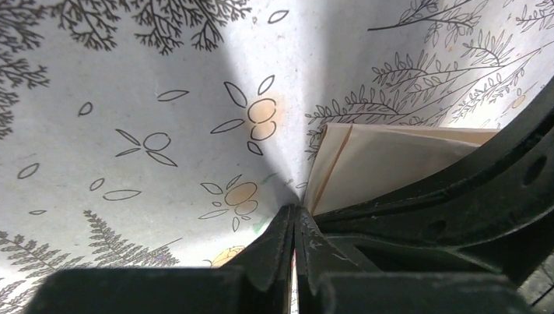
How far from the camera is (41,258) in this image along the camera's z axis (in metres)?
0.10

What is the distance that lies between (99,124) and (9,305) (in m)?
0.07

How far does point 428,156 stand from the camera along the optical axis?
13.2cm

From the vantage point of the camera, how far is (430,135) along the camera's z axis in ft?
0.43

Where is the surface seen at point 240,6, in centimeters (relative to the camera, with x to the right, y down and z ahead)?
(-0.8, -3.5, 7.9)

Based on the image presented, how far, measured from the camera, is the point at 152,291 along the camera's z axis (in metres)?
0.03

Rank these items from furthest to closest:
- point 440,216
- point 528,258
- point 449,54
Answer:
point 449,54, point 440,216, point 528,258

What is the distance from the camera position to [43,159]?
0.08 m

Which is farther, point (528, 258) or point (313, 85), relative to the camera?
point (313, 85)

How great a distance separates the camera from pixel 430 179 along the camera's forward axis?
0.393 ft

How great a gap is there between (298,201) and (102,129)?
0.283ft

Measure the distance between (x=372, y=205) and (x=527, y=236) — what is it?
6.1 cm

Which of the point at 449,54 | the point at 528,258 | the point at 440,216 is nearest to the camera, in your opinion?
the point at 528,258

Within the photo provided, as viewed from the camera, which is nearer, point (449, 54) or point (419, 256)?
point (419, 256)

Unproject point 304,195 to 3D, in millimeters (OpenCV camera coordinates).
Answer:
(12, 17, 147)

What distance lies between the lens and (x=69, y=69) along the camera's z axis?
0.07m

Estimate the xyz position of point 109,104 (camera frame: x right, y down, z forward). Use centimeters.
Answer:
(-3.9, -1.2, 8.1)

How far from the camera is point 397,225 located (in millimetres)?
111

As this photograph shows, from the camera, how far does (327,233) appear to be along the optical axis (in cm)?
13.8

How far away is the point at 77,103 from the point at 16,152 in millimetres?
18

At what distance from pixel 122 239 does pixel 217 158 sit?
0.140 ft
